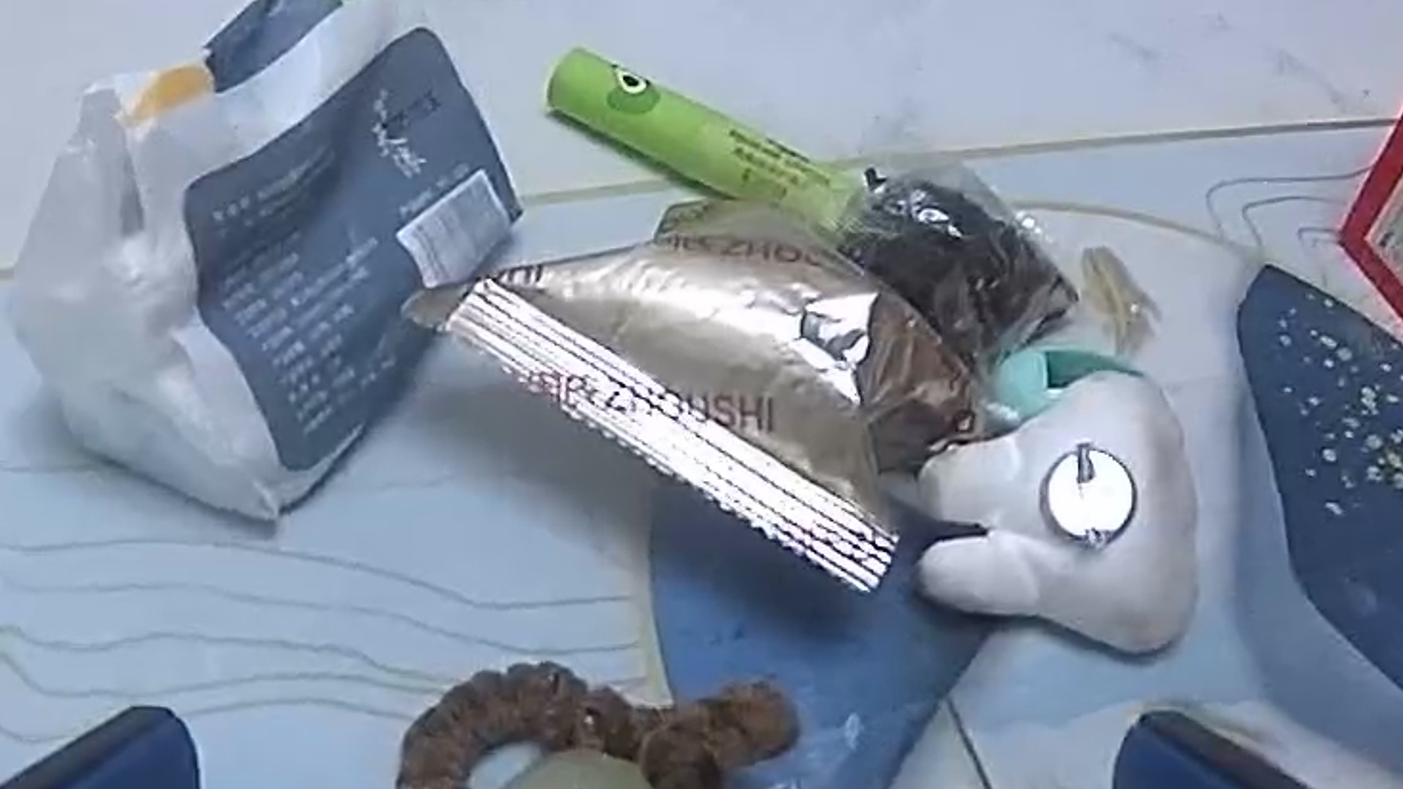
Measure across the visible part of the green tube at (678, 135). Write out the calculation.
Actual size ≈ 8.3 cm
Edge pixels: (548, 79), (856, 213)
Size in the image = √((856 - 548)² + (213 - 79)²) = 336 px
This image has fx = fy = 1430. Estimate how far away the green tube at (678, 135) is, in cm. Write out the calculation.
Distance from the camera = focal length × actual size / size in the image = 1430 × 8.3 / 336 = 35.3 cm
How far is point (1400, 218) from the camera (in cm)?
35.7
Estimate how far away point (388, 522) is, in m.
0.264
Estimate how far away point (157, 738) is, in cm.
12.9
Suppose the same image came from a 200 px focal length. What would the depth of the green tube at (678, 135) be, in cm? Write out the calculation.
Distance from the camera = focal length × actual size / size in the image = 200 × 8.3 / 336 = 4.9 cm
